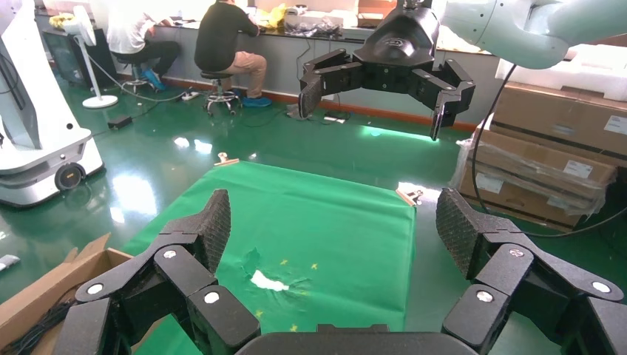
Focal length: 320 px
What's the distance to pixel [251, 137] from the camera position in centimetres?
Around 306 centimeters.
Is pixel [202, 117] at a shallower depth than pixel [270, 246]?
No.
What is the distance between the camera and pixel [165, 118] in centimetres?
Around 337 centimeters.
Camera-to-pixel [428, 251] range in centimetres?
Around 191 centimeters.
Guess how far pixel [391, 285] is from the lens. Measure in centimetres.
Around 61 centimeters.
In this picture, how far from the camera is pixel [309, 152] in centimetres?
Around 285 centimeters.
